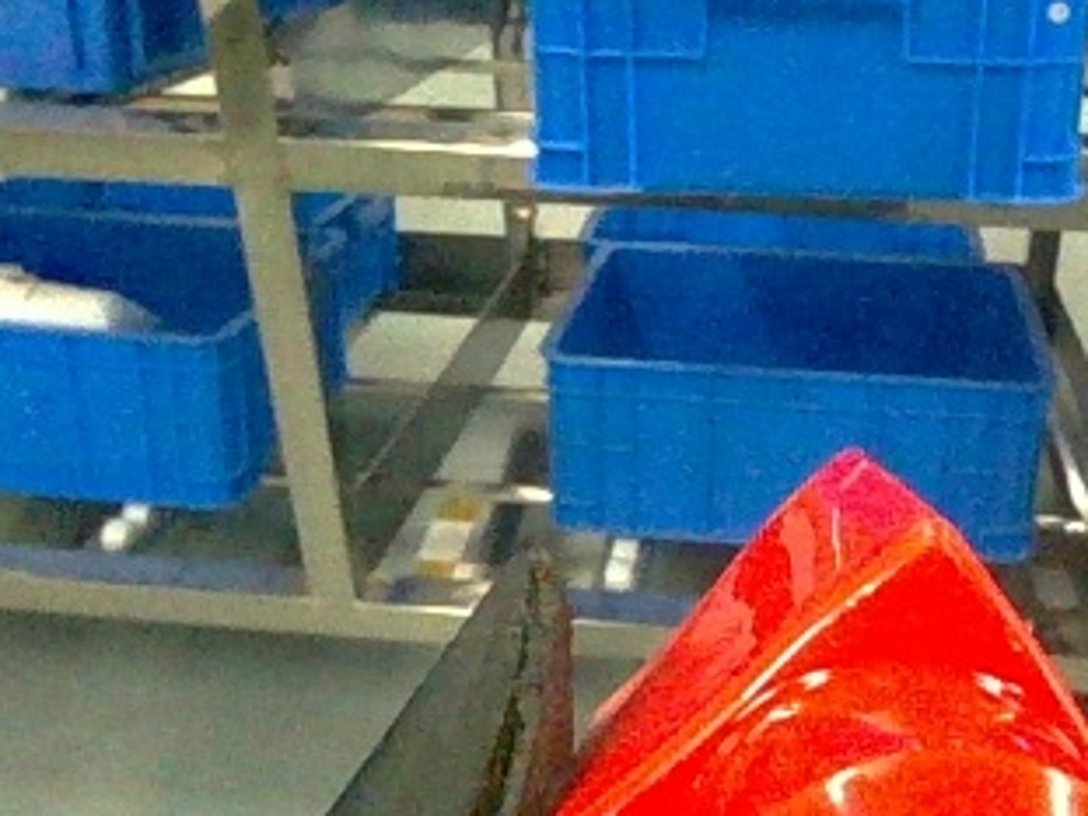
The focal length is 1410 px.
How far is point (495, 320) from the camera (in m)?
1.628
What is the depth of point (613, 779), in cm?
7.6
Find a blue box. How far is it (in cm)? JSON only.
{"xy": [718, 376], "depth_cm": 116.0}
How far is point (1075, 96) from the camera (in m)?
0.779
